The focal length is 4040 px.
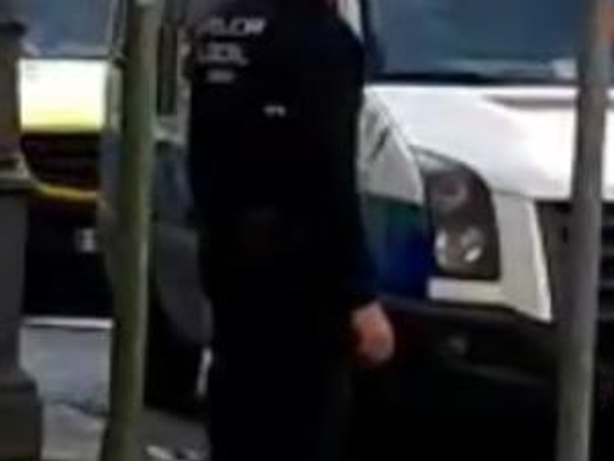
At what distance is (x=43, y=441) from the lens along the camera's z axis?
14.4 meters

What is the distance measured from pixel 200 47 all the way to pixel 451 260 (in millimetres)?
4247

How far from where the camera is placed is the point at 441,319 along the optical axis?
13093 mm

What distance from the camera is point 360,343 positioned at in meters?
8.75

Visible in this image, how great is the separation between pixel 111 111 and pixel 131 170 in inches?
156

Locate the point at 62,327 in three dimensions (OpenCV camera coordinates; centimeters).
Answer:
(-124, 49, 2042)

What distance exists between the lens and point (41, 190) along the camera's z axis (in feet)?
66.8

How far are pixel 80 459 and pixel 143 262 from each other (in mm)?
1917

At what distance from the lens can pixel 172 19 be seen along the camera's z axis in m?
15.7

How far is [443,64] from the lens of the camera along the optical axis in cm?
1378

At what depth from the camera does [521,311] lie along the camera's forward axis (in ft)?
42.7

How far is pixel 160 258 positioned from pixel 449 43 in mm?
2214

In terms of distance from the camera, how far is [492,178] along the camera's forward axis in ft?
42.6

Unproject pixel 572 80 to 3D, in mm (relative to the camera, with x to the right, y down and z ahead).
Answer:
(902, -510, 13741)

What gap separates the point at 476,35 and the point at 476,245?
45.1 inches

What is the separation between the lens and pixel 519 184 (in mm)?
12932

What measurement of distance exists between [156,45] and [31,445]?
1728 millimetres

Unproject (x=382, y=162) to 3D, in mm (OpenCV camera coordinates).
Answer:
(249, -226, 13343)
